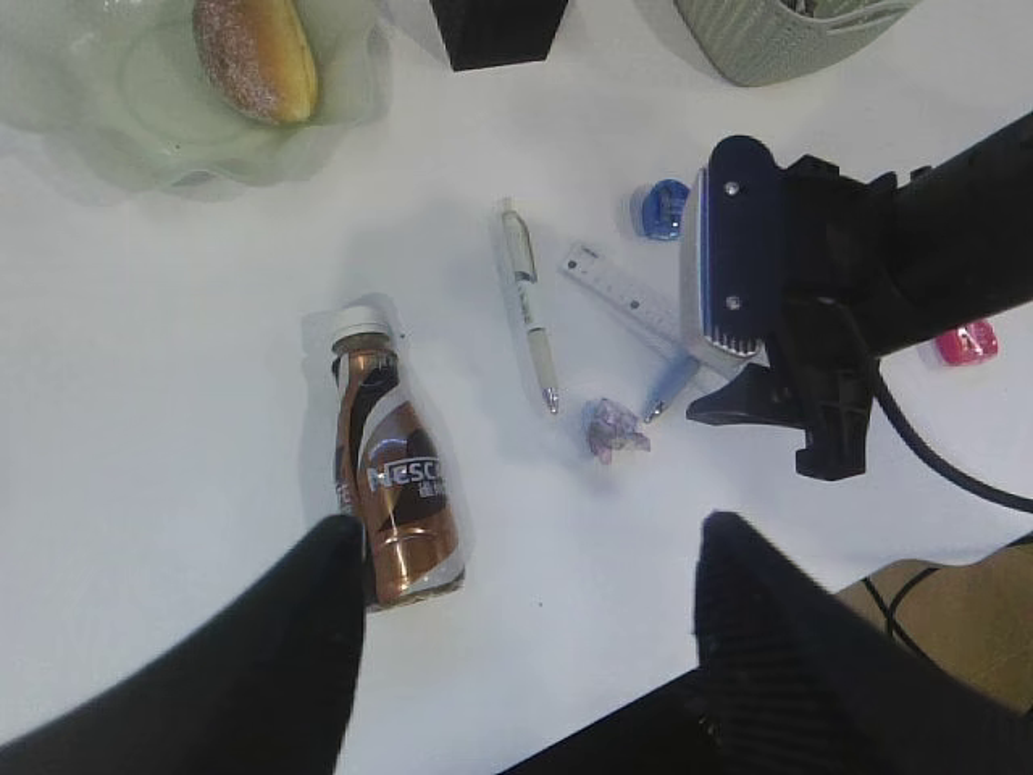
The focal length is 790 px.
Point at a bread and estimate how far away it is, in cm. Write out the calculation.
Pixel: (252, 44)
Opposite edges: (202, 62), (313, 62)
Size in the image = 313 − 202 = 111 px
Real size ≈ 6.5 cm
Depth = focal length × real size ÷ size in the image = 790 × 6.5 ÷ 111 = 46.3 cm
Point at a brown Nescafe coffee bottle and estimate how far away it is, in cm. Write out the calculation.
Pixel: (389, 467)
Opposite edges: (345, 309), (419, 597)
Size in the image = √((419 − 345)² + (597 − 309)²) = 297 px
Real size ≈ 16.4 cm
Depth = focal length × real size ÷ size in the image = 790 × 16.4 ÷ 297 = 43.6 cm
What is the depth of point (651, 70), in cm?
60.0
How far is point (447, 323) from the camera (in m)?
0.502
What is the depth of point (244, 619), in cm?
8.8
